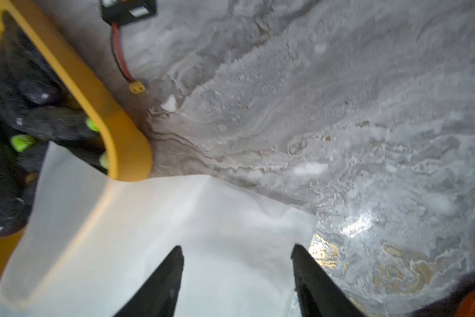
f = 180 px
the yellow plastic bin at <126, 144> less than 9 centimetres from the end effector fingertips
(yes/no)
No.
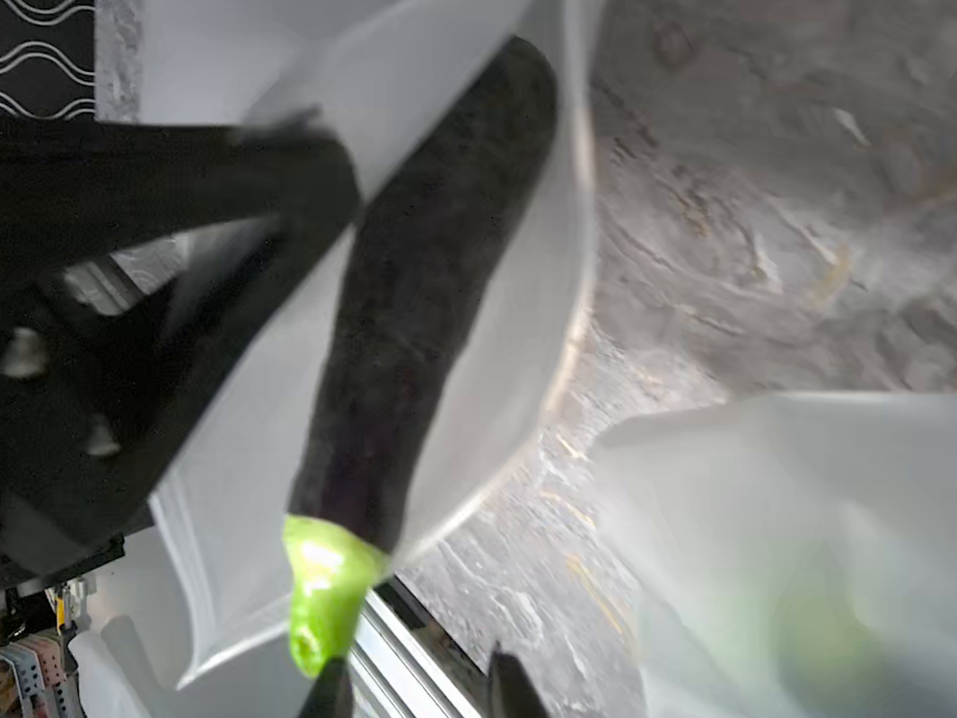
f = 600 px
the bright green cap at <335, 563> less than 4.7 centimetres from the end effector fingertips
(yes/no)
Yes.
